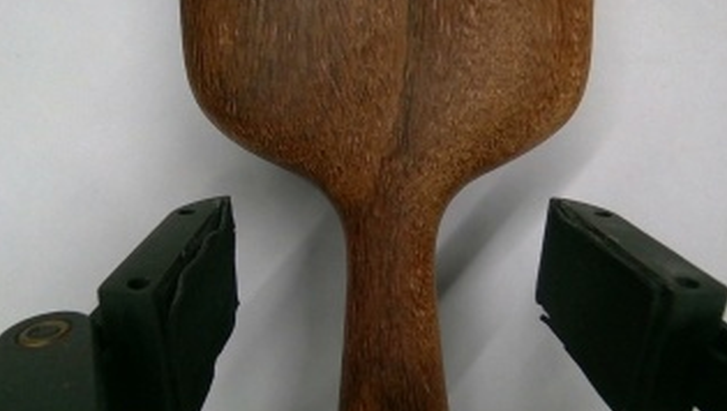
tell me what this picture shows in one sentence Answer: a brown wooden utensil, like a spatula or paddle, lies on a plain white surface with two dark gripper fingers on either side of its handle.
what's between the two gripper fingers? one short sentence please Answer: the narrow handle of a brown utensil is between the gripper fingers.
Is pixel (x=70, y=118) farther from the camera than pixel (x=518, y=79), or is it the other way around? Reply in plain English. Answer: Comparing pixel (x=518, y=79) and pixel (x=70, y=118), the more distant object is pixel (x=70, y=118).
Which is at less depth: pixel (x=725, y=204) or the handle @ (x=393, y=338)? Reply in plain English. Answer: In the comparison between pixel (x=725, y=204) and the handle @ (x=393, y=338), the closer to the camera is the handle @ (x=393, y=338).
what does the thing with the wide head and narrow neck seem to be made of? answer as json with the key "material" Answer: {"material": "wood"}
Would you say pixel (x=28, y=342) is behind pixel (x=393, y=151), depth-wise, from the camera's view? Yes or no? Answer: No
